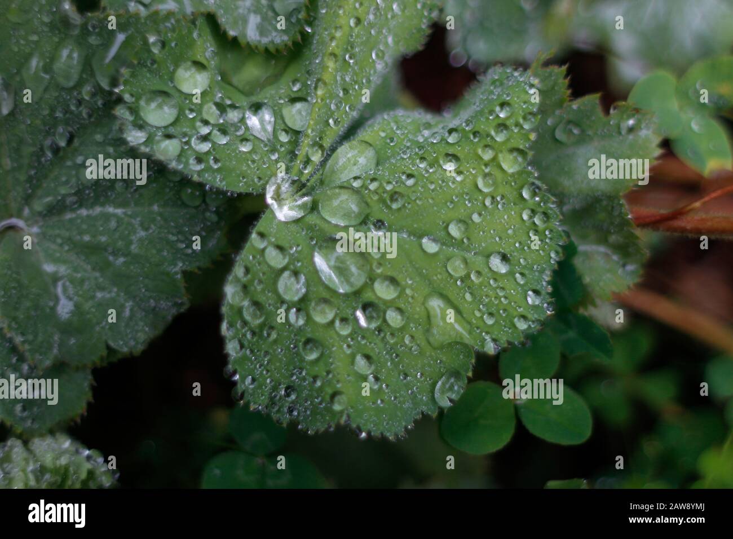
The segment joining the small green leaflet at 397,297 and the water droplet at 341,268 has a length of 0.8 cm.
The estimated depth of the water droplet at 341,268 from the camera is 9.2 cm.
The camera is separated from the small green leaflet at 397,297 by 9.1 cm.
